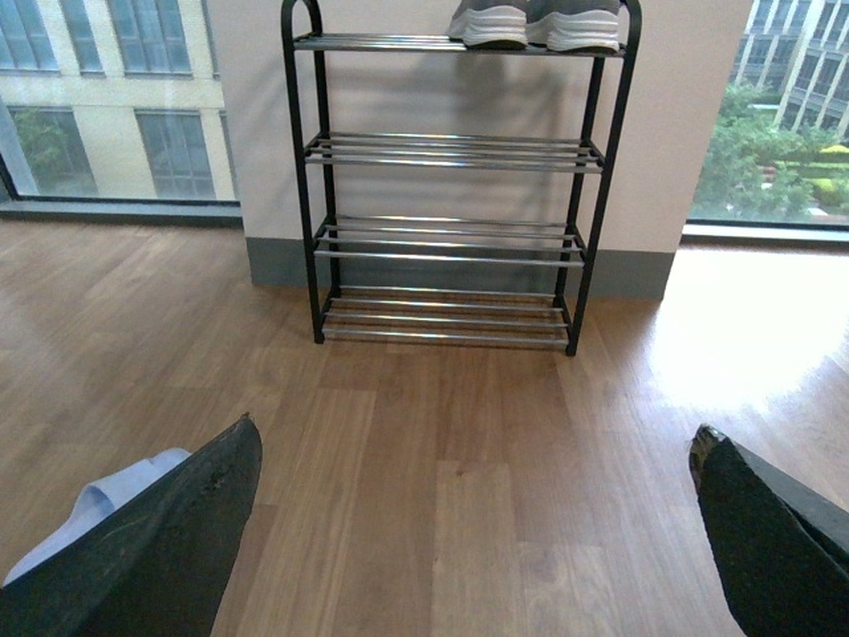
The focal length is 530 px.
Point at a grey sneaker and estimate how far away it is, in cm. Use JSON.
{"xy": [561, 25], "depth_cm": 67.0}
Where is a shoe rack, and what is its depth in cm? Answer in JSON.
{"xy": [443, 315], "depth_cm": 111.1}
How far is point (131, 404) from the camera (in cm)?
85.6
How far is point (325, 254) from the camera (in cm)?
103.0
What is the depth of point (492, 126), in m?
1.03
